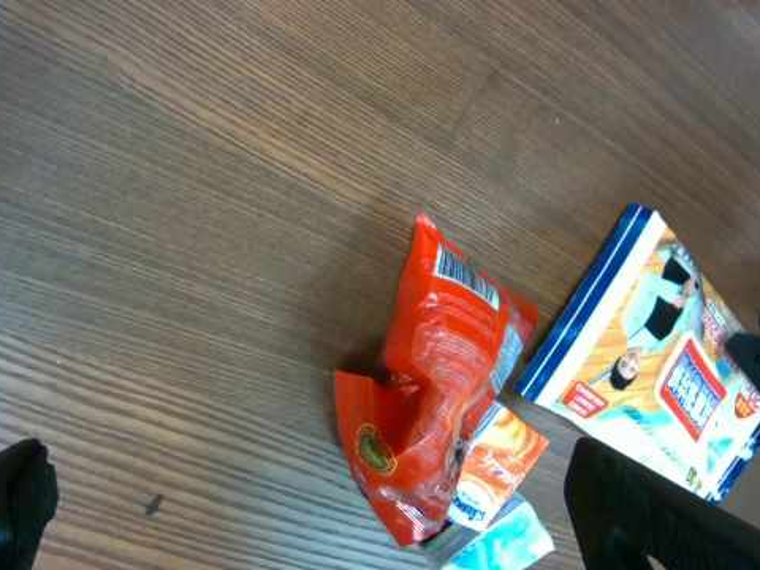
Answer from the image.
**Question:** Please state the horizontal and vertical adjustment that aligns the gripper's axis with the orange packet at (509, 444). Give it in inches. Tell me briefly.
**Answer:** Shift 4.5 in to the right and 5.5 in down.

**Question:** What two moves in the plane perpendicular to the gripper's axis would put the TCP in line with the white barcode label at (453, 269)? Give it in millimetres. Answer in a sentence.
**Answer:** It's 69 mm to the right and 30 mm down in the gripper's frame.

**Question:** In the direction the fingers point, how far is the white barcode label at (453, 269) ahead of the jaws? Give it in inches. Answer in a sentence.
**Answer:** Measured along the approach axis, the fingertips are short of the white barcode label at (453, 269) by 6.2 in.

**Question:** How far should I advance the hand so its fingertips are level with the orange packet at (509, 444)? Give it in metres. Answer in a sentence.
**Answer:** The approach depth from the fingertips to the orange packet at (509, 444) is about 0.154 m.

